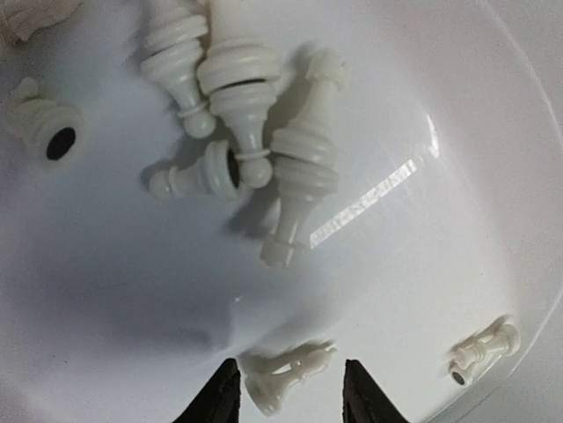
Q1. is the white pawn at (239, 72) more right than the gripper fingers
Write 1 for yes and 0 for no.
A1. 0

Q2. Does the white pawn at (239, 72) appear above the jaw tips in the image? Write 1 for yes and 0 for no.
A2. 1

